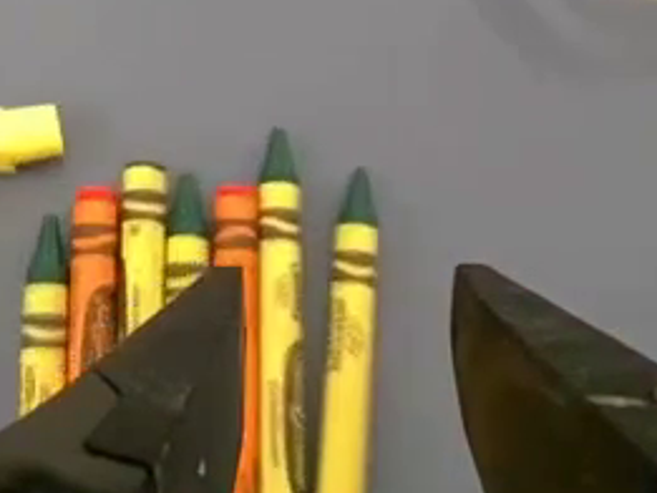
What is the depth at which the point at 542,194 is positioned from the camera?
7.15 inches

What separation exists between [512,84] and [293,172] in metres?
0.057

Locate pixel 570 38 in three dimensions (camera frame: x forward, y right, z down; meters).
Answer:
(0.194, 0.057, -0.049)

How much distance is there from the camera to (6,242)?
0.522ft

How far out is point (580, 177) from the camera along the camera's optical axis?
184 mm

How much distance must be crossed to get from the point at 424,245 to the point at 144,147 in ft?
0.204

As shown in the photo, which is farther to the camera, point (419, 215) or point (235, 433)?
point (419, 215)

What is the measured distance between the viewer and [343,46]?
7.23 inches

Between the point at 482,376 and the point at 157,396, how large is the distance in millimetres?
42

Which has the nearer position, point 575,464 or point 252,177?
point 575,464

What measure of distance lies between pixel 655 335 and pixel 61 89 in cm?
13.5

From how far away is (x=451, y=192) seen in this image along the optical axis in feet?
0.585

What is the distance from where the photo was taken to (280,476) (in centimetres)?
15.4

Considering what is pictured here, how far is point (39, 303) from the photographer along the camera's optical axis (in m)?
0.152

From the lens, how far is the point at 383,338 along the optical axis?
167 mm

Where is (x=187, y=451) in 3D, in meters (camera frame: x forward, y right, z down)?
(0.071, -0.012, 0.017)

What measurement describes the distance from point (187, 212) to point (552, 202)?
0.079 metres

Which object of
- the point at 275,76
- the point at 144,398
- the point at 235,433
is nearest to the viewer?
the point at 144,398

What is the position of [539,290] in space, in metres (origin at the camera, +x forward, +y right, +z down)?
(0.176, 0.044, 0.009)

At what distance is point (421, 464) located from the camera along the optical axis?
162 millimetres

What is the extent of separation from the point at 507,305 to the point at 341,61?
0.103 m

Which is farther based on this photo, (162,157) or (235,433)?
(162,157)

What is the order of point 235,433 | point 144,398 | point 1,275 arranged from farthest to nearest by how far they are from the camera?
point 1,275
point 235,433
point 144,398
